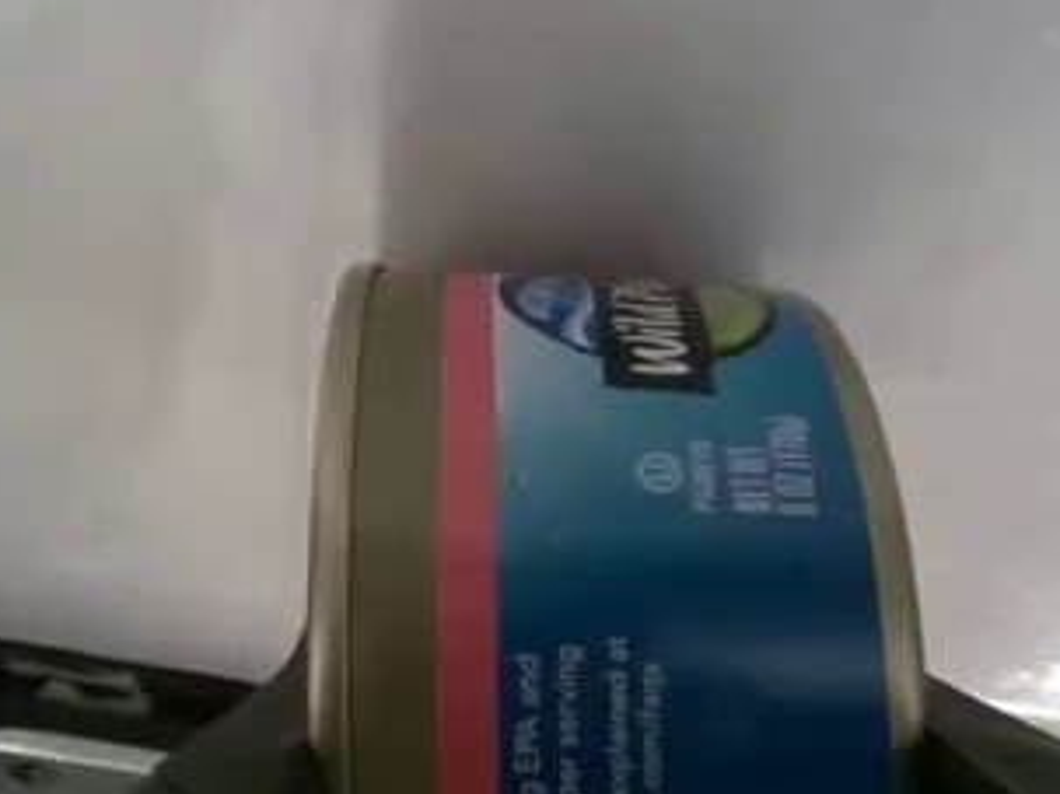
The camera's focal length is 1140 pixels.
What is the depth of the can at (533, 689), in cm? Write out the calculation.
Physical size ~ 4.3 cm
Opposite edges: (313, 689), (918, 689)
Apparent size = 918 - 313 = 605 px
Distance from the camera = focal length * physical size / apparent size = 1140 * 4.3 / 605 = 8.1 cm
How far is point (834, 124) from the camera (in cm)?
11.2
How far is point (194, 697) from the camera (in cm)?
23.1
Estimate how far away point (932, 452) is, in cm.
15.5
